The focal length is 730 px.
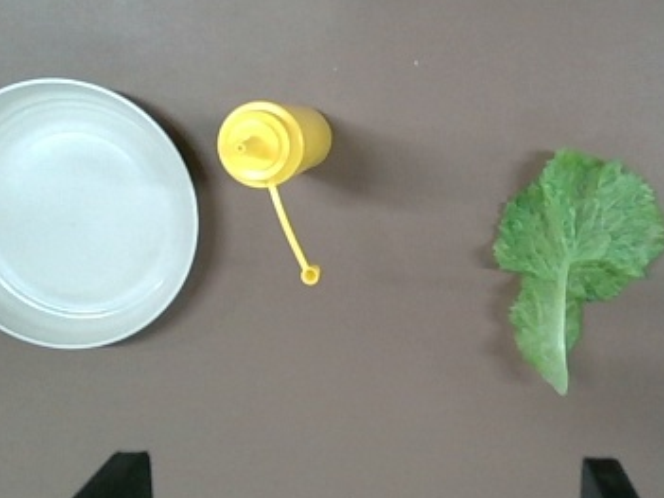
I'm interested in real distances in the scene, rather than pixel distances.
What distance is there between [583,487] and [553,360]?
0.389 metres

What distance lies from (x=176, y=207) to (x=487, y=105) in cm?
24.1

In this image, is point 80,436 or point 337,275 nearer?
point 337,275

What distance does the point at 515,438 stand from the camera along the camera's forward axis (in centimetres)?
56.9

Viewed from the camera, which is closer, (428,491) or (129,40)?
(129,40)

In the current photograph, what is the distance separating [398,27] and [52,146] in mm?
271

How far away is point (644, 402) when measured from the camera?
1.802ft

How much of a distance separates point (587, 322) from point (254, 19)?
336 millimetres

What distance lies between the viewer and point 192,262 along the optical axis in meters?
0.550

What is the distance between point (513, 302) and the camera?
54.9cm

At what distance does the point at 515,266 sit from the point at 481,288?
0.113 ft

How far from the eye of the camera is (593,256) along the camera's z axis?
1.679ft

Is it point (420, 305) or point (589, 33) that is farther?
point (420, 305)

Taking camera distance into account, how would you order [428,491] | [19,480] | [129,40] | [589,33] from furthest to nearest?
[19,480] → [428,491] → [129,40] → [589,33]

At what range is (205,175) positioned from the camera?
1.842 feet

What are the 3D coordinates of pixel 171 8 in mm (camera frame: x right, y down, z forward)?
(-116, -176, 542)

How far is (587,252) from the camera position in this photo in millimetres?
512

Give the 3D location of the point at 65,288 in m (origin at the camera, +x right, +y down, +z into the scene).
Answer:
(-0.200, 0.029, 0.584)

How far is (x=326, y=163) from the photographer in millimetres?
548

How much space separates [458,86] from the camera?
0.524m

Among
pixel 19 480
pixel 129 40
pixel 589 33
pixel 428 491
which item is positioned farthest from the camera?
pixel 19 480

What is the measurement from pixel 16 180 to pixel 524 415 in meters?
0.425

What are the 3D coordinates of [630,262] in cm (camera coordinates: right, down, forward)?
(21.8, 1.0, 51.4)
